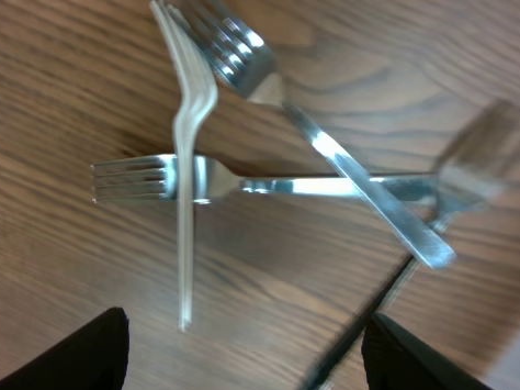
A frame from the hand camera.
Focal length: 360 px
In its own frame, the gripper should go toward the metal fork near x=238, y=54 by 0cm left and 6cm up.
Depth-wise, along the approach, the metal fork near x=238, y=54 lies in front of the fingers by 11cm.
